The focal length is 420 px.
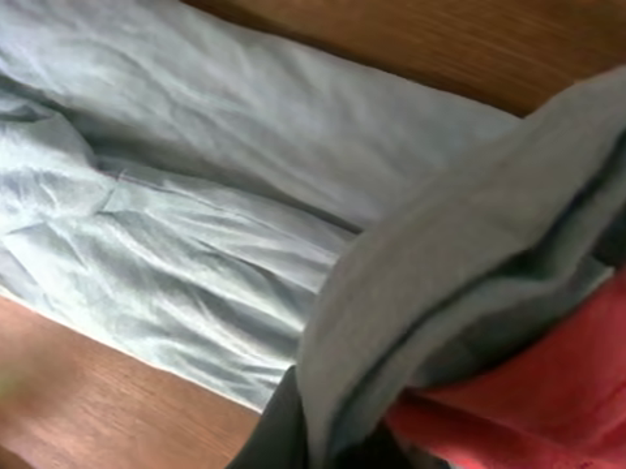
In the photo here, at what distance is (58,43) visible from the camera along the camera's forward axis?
0.581 feet

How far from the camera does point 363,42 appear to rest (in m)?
0.164

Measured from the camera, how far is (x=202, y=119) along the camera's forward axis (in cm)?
17.7

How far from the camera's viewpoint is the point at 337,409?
0.071 metres

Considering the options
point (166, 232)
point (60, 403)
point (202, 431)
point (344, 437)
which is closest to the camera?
point (344, 437)

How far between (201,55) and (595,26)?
5.70 inches

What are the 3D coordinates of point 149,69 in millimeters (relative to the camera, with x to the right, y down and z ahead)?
(-68, -69, 177)

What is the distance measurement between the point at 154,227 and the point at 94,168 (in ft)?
0.123

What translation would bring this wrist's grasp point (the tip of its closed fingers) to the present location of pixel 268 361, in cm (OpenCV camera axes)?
(-2.3, 2.8, 11.4)

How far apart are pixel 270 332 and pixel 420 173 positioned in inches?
4.06

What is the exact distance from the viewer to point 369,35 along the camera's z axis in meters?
0.163

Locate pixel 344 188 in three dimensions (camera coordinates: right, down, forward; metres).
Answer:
(0.013, -0.019, 0.169)

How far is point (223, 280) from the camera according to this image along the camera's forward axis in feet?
0.660

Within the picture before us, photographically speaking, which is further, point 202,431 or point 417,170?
point 202,431

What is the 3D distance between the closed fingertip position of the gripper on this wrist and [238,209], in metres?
0.100

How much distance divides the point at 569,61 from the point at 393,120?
0.208ft

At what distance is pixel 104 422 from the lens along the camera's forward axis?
0.267 metres

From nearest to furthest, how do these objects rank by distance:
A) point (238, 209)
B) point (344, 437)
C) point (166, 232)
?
point (344, 437) < point (238, 209) < point (166, 232)

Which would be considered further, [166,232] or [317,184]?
[166,232]

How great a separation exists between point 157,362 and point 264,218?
11.3 cm

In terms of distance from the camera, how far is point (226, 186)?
0.591 ft

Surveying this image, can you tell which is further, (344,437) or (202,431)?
(202,431)

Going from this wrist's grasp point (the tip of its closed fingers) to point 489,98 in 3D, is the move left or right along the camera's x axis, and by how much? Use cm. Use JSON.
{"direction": "right", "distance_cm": 6.4}

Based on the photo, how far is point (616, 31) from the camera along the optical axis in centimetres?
13.9

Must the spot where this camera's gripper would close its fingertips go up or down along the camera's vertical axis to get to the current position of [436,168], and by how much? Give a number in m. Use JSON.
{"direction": "up", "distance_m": 0.060}

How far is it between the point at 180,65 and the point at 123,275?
0.110 meters

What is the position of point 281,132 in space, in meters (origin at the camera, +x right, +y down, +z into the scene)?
(-0.013, -0.042, 0.173)
